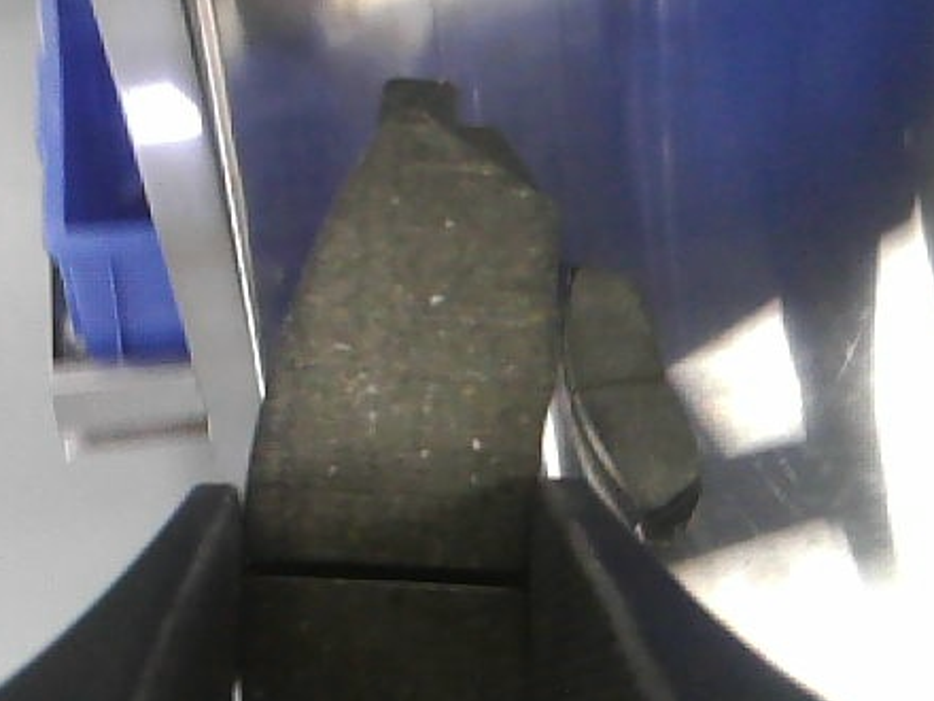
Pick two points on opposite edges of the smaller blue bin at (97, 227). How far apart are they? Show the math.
True span ~ 31.8 cm
Endpoints: (42, 32), (135, 359)
Span in the image = sqrt((135 - 42)**2 + (359 - 32)**2) = 340 px
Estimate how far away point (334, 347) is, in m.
0.129
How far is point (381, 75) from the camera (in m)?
0.493
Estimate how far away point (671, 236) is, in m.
0.422
